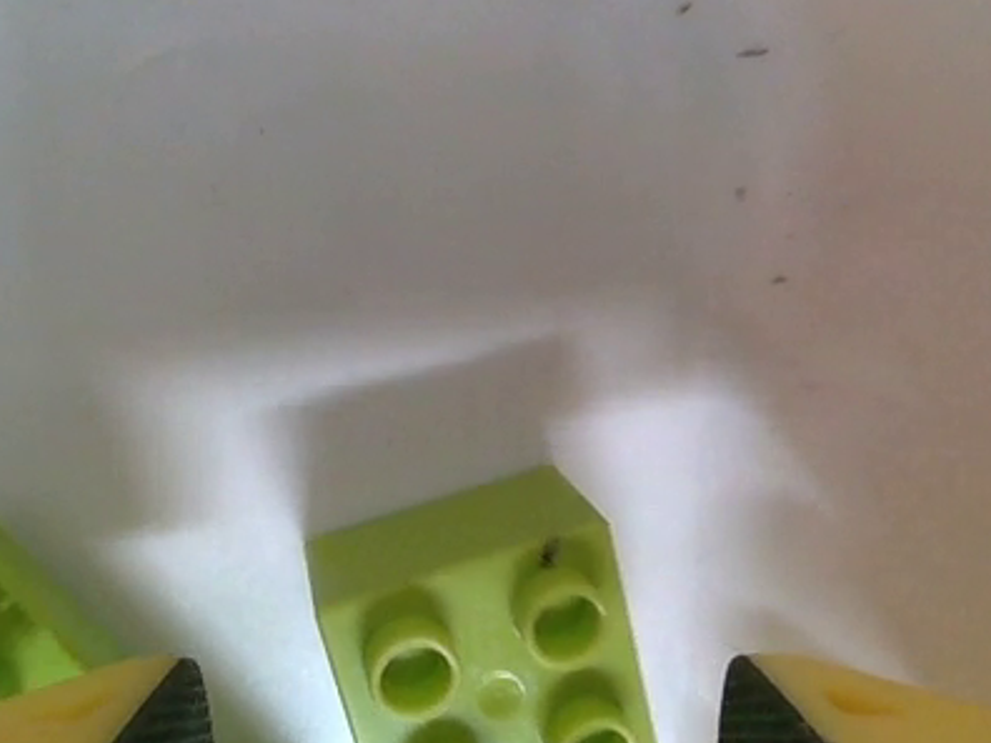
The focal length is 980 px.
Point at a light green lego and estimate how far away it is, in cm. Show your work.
Pixel: (474, 621)
Opposite edges: (346, 706), (626, 619)
Span in pixels = √((626 − 346)² + (706 − 619)²) = 293 px
Physical span ≈ 3.0 cm
Depth = focal length × physical span / span in pixels = 980 × 3.0 / 293 = 10.0 cm
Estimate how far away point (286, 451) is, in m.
0.109
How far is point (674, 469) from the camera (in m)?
0.116
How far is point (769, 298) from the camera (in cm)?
11.4
